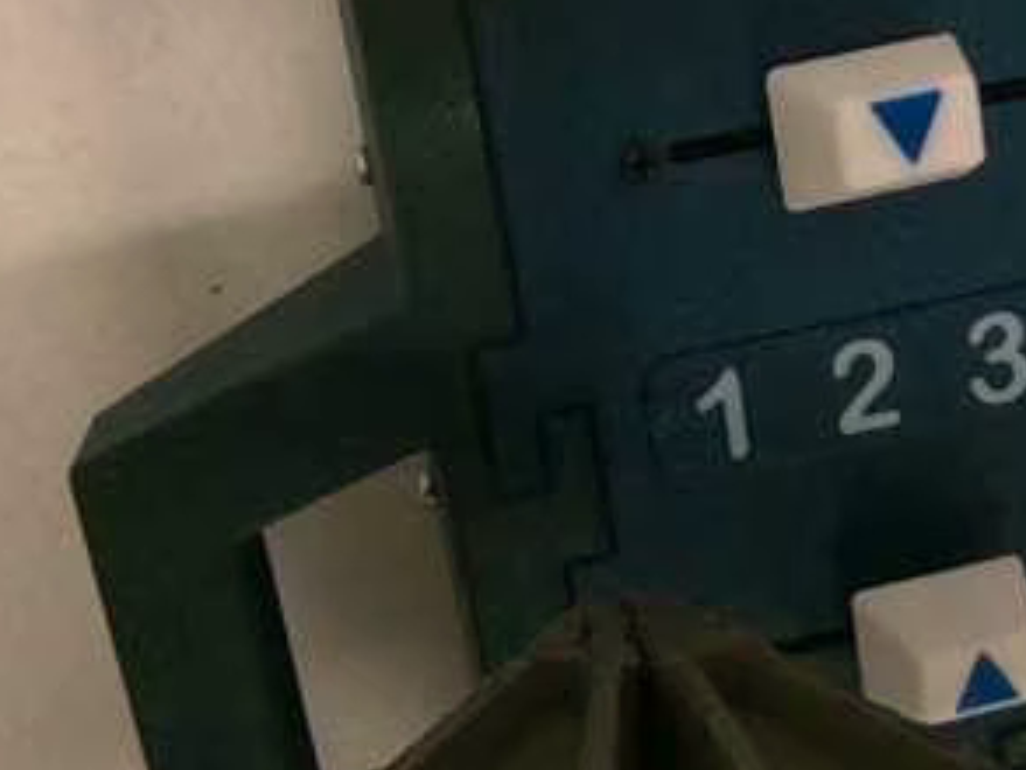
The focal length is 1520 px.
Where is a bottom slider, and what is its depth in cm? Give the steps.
Location: (950, 642)
Edge pixels: (935, 573), (966, 716)
Size in the image = √((966 - 935)² + (716 - 573)²) = 146 px
Actual size ≈ 1.5 cm
Distance from the camera = focal length · actual size / size in the image = 1520 · 1.5 / 146 = 15.6 cm
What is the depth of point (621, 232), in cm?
15.3
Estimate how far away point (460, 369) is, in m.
0.154
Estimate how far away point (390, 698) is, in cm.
25.0
